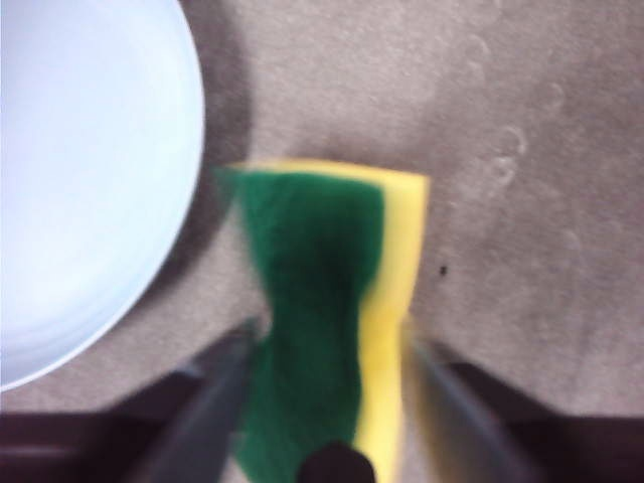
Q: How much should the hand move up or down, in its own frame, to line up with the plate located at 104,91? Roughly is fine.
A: Move 6 centimeters up.
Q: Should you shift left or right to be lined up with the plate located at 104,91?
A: I'd say left.
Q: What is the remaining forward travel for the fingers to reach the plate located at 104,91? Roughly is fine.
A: Approx. 8 centimeters.
